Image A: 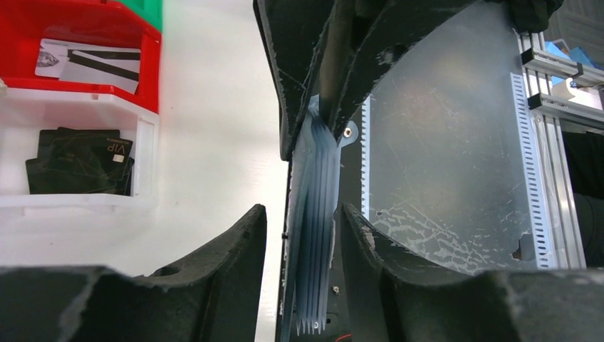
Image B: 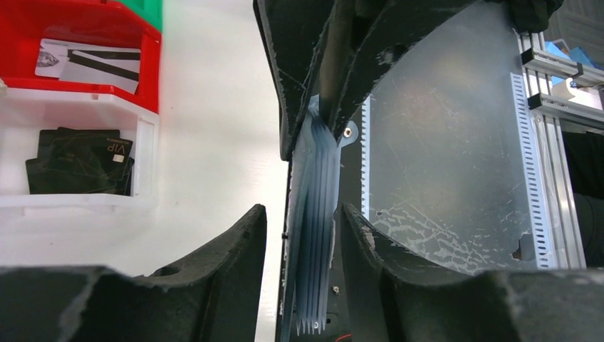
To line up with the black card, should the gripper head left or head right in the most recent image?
left
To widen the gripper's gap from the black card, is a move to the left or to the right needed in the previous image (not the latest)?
right
